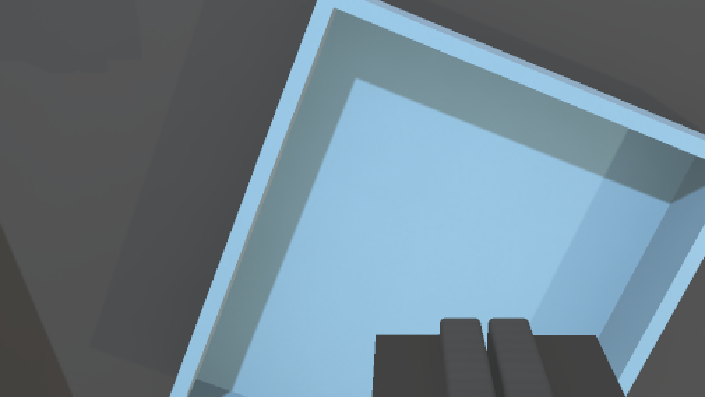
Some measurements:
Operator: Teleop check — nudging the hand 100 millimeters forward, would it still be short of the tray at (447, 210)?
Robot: No
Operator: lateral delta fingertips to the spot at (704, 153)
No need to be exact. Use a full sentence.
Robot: Laterally, the spot at (704, 153) lies away from the gripper tips by 45 millimeters to the right.
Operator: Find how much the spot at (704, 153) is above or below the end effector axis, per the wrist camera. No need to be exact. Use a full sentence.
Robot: In the gripper's frame, the spot at (704, 153) sits relative to its pointing line, up or down, at 15 millimeters up.
